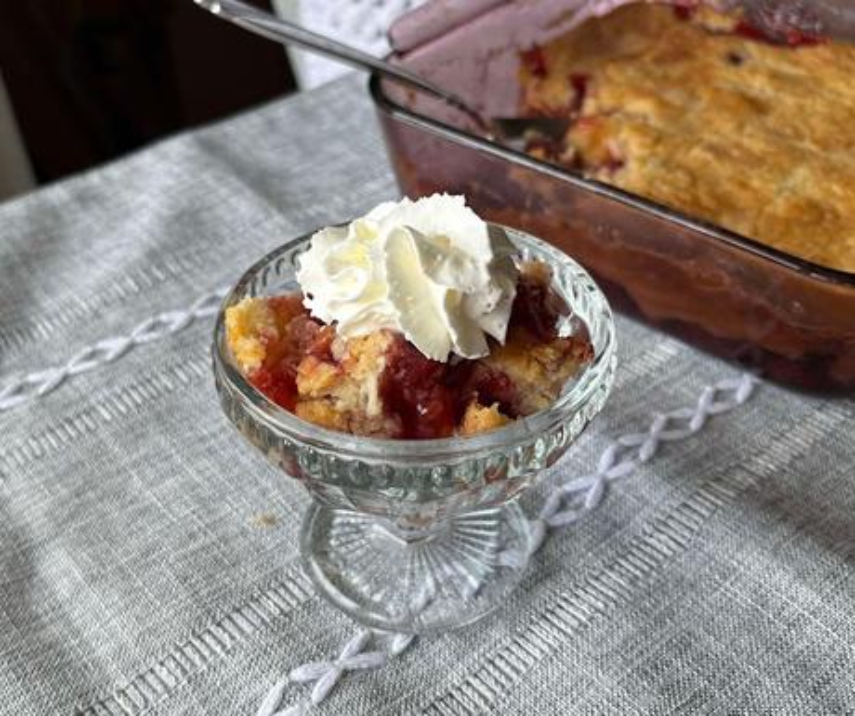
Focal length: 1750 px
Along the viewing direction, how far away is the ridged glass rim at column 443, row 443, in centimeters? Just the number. 41.5
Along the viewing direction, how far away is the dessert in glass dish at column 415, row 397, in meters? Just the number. 0.427
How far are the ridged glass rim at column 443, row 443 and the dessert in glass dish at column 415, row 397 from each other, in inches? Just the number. 0.7
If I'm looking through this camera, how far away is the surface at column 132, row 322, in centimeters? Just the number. 57.1
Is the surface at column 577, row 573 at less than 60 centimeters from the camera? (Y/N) Y
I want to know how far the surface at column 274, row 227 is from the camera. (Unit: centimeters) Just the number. 61.9
